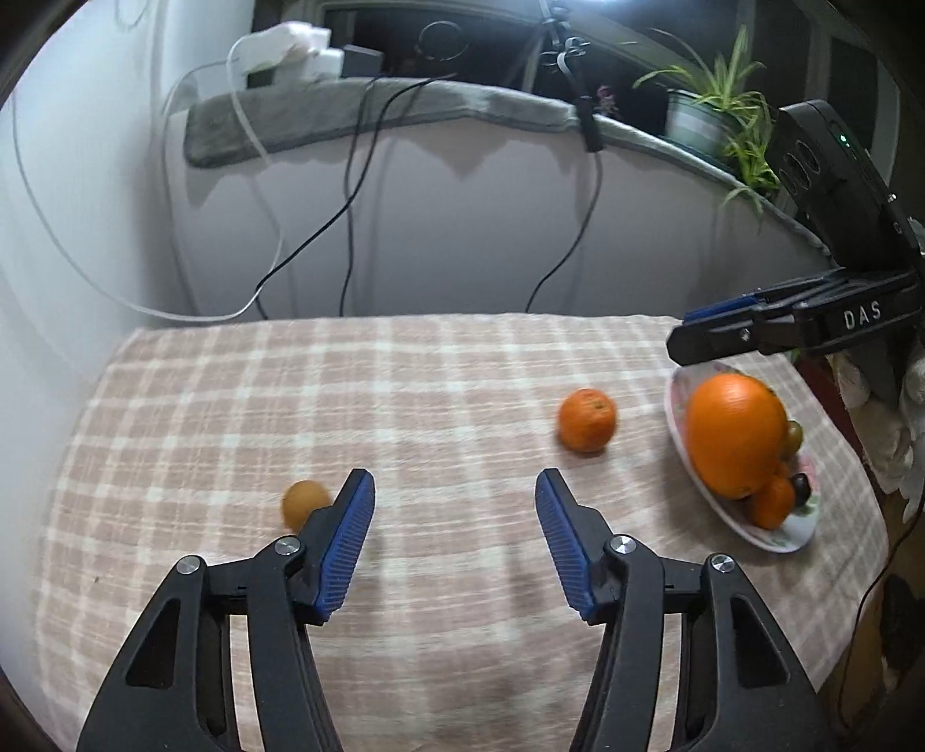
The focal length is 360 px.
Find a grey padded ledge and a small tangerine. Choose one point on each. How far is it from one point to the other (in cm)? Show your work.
Grey padded ledge: at (405, 110), depth ≈ 27.6 cm
Small tangerine: at (587, 420), depth ≈ 19.4 cm
Offset in the image plane ≈ 32.1 cm
Depth offset = 27.6 − 19.4 = 8.2 cm
Straight-line distance = √(offset in the image plane² + depth offset²) = √(32.1² + 8.2²) = 33.1 cm
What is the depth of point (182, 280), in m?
0.348
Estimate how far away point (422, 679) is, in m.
0.112
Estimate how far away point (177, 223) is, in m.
0.296
